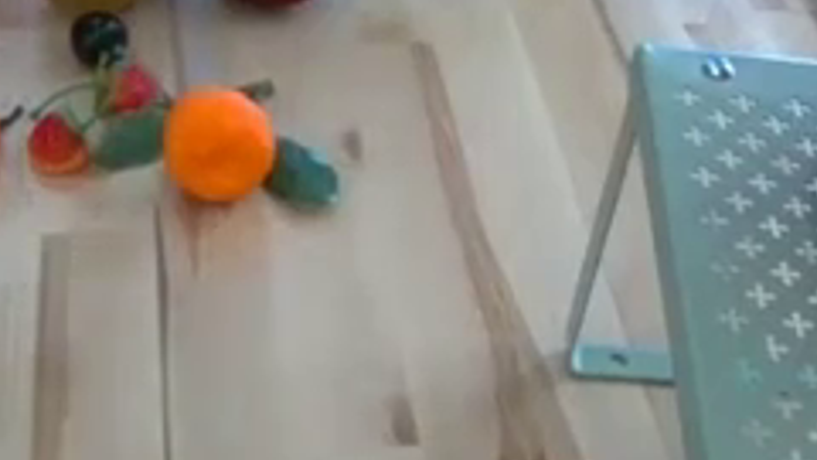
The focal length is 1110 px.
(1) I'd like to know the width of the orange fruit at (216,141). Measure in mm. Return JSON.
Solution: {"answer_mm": 42}
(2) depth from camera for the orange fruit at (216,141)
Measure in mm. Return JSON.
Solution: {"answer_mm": 425}
